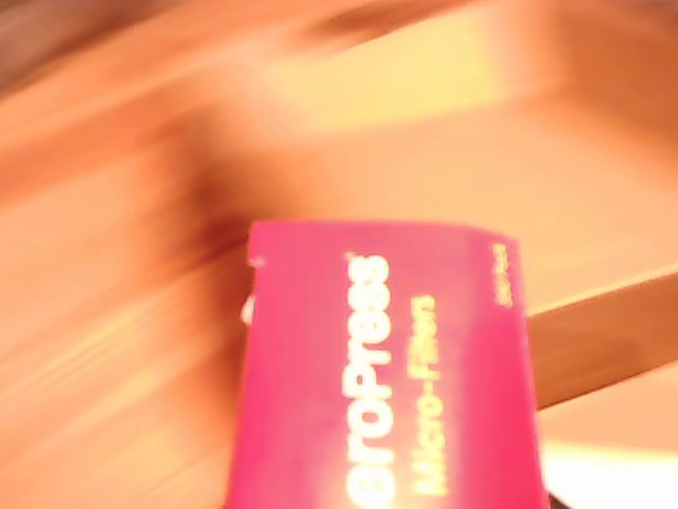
**depth of the carton located at x=389, y=449
Use cm. Digits only.**
8.8

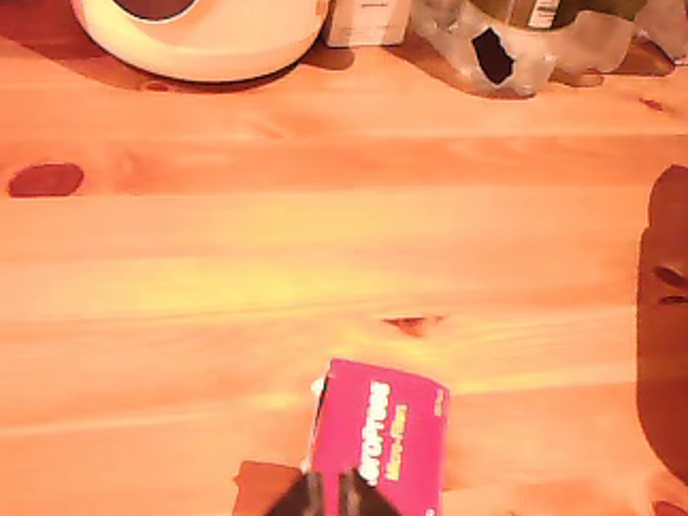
**depth of the point at x=235, y=512
Use cm. Digits only.**
33.5

